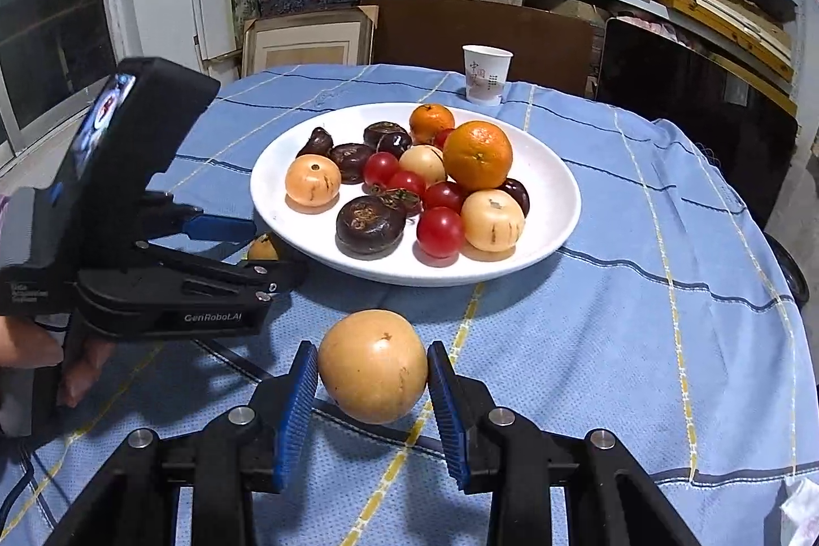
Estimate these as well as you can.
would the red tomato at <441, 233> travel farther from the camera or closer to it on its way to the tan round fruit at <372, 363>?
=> closer
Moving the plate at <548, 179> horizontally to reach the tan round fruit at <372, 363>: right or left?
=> left
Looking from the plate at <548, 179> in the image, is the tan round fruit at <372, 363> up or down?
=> down
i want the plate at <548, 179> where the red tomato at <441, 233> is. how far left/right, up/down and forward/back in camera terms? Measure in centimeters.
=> 10.5 to the left, 5.2 down, 5.7 back
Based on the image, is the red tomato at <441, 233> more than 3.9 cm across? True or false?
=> False.
